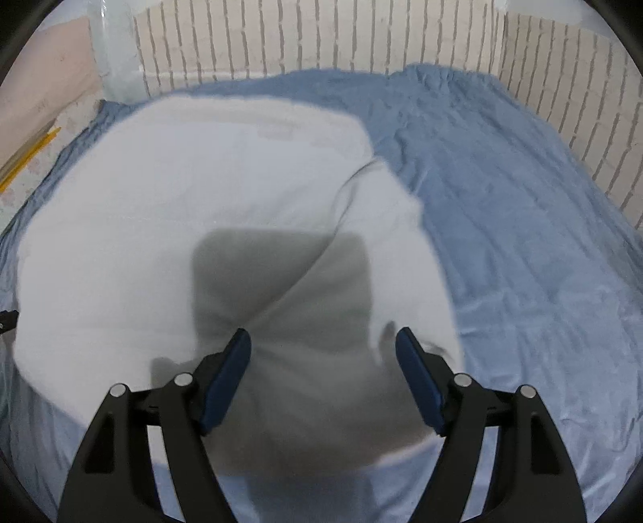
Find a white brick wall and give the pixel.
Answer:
(321, 44)

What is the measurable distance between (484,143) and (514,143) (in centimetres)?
15.3

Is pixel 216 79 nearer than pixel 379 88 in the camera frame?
No

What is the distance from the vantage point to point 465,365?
17.0 centimetres

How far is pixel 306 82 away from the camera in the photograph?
2.316 feet

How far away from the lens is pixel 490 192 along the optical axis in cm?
31.9

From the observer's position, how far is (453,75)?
73.4 cm

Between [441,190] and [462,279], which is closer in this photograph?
[462,279]

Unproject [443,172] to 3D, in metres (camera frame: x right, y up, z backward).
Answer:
(0.195, 0.145, -0.343)

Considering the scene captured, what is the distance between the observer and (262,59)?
2.659 feet

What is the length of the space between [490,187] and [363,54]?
3.154 ft

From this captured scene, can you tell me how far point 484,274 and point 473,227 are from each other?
0.240ft

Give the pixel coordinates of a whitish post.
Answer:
[116, 60]

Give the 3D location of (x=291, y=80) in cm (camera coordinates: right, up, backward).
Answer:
(-11.2, 68.2, -72.8)

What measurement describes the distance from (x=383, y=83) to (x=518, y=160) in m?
0.575

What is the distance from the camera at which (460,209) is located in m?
0.289

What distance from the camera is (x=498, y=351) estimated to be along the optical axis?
0.173m

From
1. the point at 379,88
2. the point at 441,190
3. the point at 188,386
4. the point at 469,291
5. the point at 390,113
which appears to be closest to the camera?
the point at 188,386

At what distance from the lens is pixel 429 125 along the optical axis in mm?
473
